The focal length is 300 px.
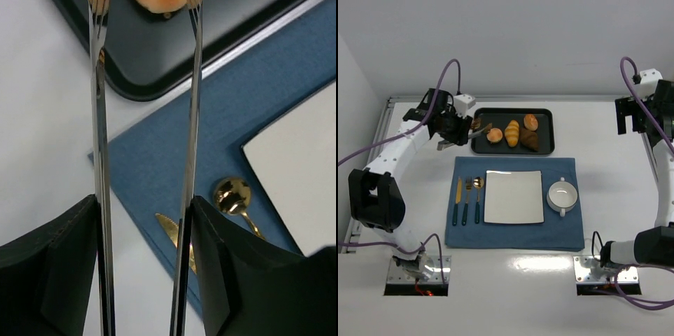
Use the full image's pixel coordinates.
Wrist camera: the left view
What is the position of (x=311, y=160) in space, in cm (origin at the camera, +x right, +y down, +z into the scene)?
(14.7, -0.8, 31.1)

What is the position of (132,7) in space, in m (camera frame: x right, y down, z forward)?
(-0.034, -0.152, 0.280)

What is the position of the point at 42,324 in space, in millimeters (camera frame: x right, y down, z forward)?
(-31, 39, 73)

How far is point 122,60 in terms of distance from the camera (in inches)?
11.36

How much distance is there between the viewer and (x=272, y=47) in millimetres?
291

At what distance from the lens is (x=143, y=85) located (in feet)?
0.962

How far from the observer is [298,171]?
312 mm

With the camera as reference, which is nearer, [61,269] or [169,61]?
[61,269]

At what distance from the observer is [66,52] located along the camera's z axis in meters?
0.284

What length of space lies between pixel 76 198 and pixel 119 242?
0.221 feet

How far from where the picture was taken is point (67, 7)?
26.4 cm

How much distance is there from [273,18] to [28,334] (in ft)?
1.013

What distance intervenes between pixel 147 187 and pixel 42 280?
0.243 metres

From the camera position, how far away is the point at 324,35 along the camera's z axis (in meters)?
0.292

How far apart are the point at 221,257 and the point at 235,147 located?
248 mm

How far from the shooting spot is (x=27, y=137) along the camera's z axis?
29.8cm

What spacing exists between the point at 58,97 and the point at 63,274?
0.240 m

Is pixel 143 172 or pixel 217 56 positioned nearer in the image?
pixel 217 56

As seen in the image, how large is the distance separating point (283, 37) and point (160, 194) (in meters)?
0.196

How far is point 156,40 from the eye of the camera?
28.7cm

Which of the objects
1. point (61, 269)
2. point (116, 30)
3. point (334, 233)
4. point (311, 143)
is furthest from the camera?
point (334, 233)

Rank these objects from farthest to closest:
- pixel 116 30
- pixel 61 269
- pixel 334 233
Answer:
pixel 334 233
pixel 116 30
pixel 61 269
